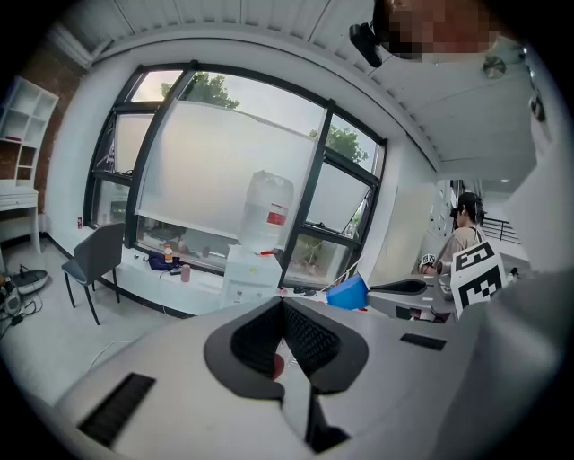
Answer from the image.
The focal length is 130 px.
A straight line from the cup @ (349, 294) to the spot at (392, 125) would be 216.7cm long.
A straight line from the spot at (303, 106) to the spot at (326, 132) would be 40.3cm long.
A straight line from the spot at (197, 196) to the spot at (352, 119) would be 202.8cm long.
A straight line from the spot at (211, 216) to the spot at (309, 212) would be 100.2cm long.
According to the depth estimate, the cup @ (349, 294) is 20.8cm from the camera.
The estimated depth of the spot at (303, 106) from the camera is 118.9cm.
